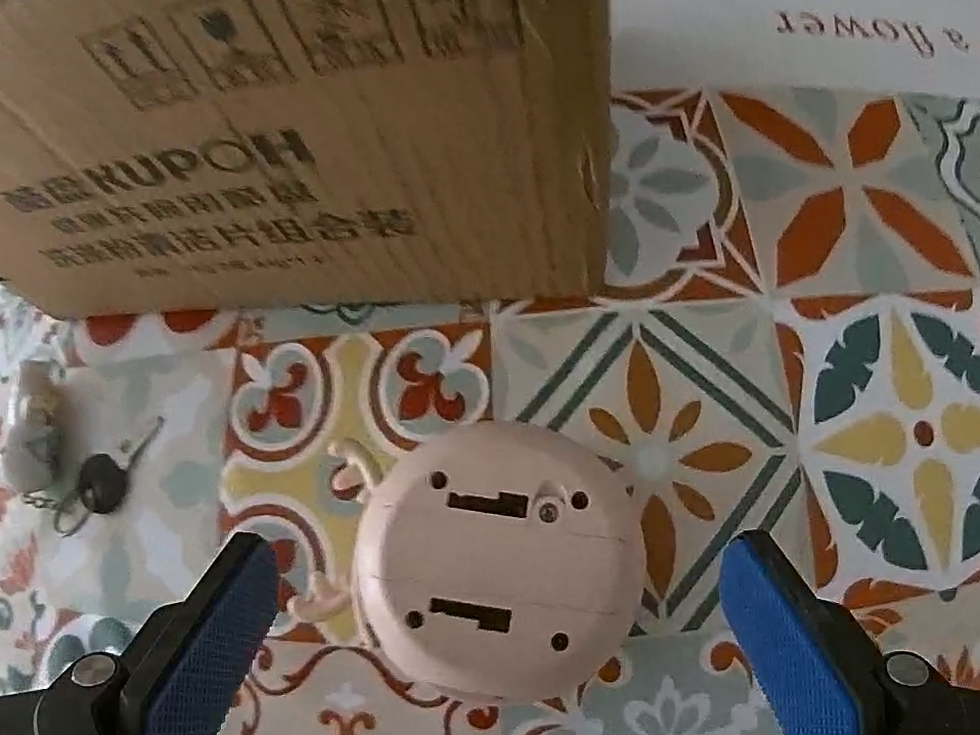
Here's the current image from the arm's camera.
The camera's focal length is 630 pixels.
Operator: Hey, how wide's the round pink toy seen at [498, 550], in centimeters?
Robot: 6.8 cm
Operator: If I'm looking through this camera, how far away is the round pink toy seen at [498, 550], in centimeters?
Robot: 13.9 cm
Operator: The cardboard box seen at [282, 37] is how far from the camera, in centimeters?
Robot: 9.6 cm
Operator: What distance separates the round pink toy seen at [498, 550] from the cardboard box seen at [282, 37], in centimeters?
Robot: 11.5 cm
